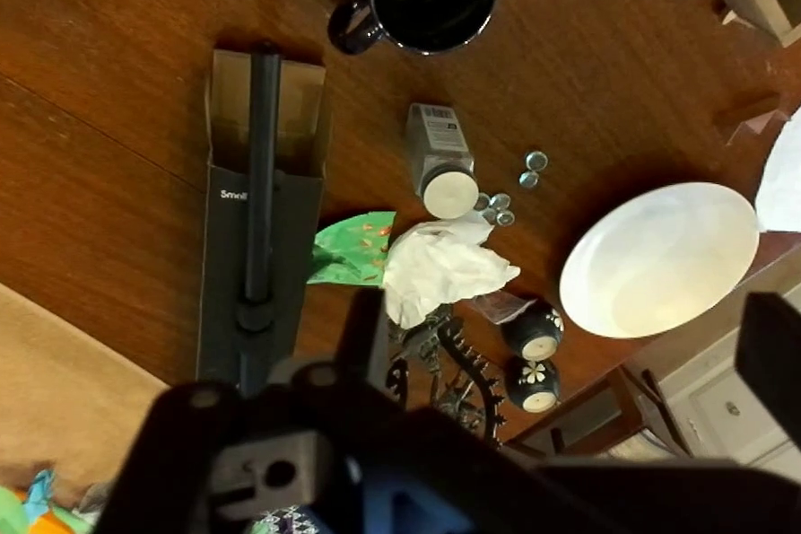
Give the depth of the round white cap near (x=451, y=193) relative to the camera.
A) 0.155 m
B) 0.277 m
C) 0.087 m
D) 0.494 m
D)
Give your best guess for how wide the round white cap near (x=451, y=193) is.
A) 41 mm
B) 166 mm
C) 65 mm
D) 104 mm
A)
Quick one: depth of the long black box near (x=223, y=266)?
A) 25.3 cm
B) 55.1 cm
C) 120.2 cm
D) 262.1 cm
B)
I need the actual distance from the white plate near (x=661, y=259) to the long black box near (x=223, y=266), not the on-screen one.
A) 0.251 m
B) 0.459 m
B)
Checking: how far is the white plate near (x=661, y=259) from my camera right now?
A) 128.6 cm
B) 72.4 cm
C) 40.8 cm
B)
